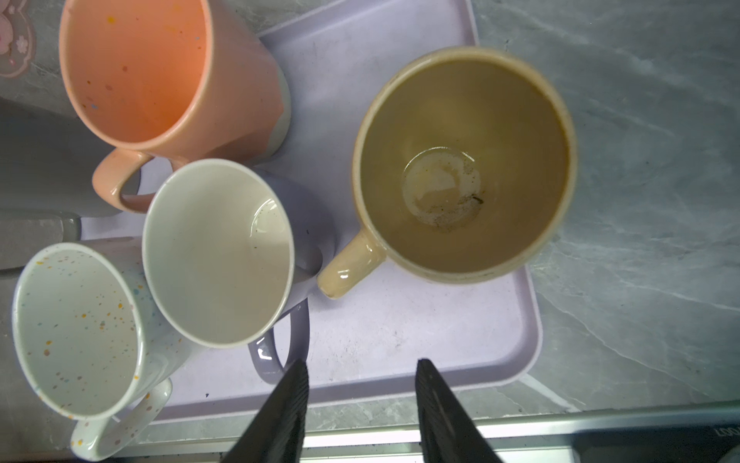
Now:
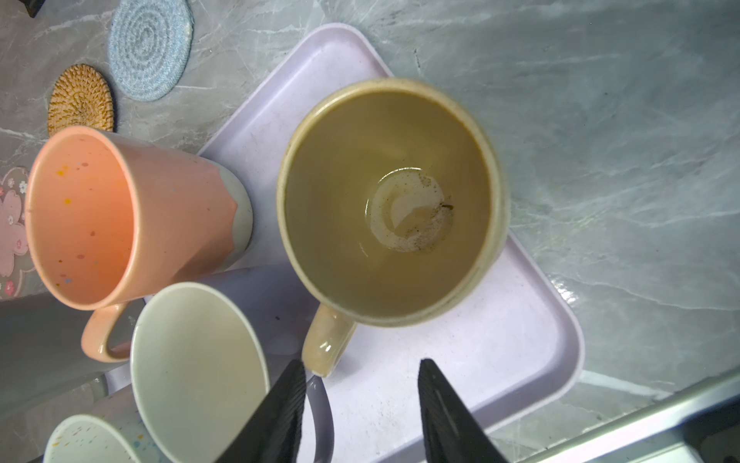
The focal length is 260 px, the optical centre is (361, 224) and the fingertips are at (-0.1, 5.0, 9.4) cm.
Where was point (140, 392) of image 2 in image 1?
[148, 248]
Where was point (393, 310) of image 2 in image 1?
[426, 263]
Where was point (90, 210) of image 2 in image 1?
[129, 41]
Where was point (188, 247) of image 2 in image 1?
[233, 129]
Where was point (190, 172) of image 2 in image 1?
[256, 54]
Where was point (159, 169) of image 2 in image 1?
[234, 35]
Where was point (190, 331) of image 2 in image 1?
[206, 211]
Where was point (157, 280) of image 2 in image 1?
[195, 148]
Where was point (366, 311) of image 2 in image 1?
[404, 255]
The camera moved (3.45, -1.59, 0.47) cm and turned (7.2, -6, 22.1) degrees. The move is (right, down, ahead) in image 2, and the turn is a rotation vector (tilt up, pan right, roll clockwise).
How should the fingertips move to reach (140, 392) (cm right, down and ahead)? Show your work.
In image 1: (148, 248)
Lens distortion: small
Without the rotation = (148, 248) rotated by (-7.2, 6, -22.1) degrees = (212, 349)
Shift in x = 212 − 140 = 72 px
Pixels from centre = 212 − 361 = -149 px
Depth = (focal length × move right − pixels from centre × move ahead) ÷ shift = (260 × 3.45 − (-149) × 0.47) ÷ 72 = (897 − (-70.03)) ÷ 72 = 967.03 ÷ 72 = 13.4 cm
Right of the camera ≈ -11.4 cm
Down from the camera ≈ 8.1 cm
From the fingertips = (right, down, depth) − fingertips = (-11.4, 8.1, 13.4) − (-0.1, 5.0, 9.4) = (-11.3, 3.1, 4.0) cm
Between the fingers? no
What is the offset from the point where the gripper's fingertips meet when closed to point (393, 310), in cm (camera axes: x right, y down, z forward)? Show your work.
In image 1: (426, 263)
Lens distortion: small
Without the rotation = (426, 263) rotated by (-7.2, 6, -22.1) degrees = (474, 264)
Shift in x = 474 − 393 = 81 px
Pixels from centre = 474 − 361 = 113 px
Depth = (focal length × move right − pixels from centre × move ahead) ÷ shift = (260 × 3.45 − 113 × 0.47) ÷ 81 = (897 − 53.11) ÷ 81 = 843.89 ÷ 81 = 10.4 cm
Right of the camera ≈ 1.3 cm
Down from the camera ≈ 3.2 cm
From the fingertips = (right, down, depth) − fingertips = (1.3, 3.2, 10.4) − (-0.1, 5.0, 9.4) = (1.4, -1.8, 1.0) cm
Between the fingers? no
